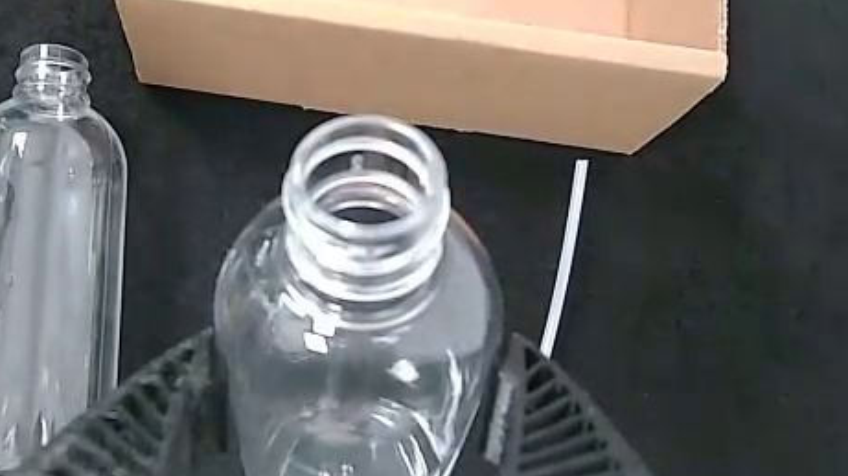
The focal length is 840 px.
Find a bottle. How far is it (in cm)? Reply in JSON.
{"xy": [361, 300], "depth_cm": 10.9}
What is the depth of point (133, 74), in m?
0.245
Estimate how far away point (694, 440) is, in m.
0.228
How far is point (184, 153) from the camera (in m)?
0.239
